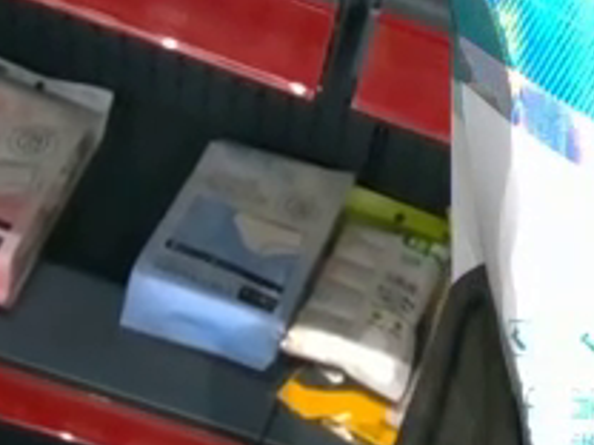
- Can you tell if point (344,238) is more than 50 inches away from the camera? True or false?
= false
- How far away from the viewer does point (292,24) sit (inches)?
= 15.7
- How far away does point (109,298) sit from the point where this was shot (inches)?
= 31.4
